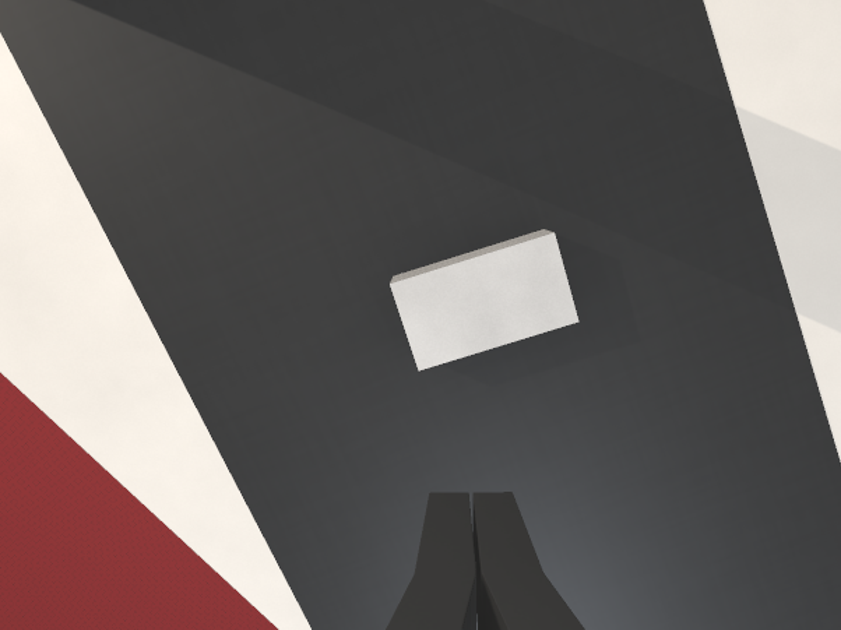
the point at column 382, row 428 left-right offset relative to the gripper ... 3 centimetres to the left
the point at column 696, row 235 left-right offset relative to the gripper ... 10 centimetres to the right
the block left-right offset relative to the gripper ... 1 centimetre to the right
the point at column 576, row 116 left-right offset relative to the gripper ... 5 centimetres to the right
Image-frame vertical shift to point the gripper at the block ... Up
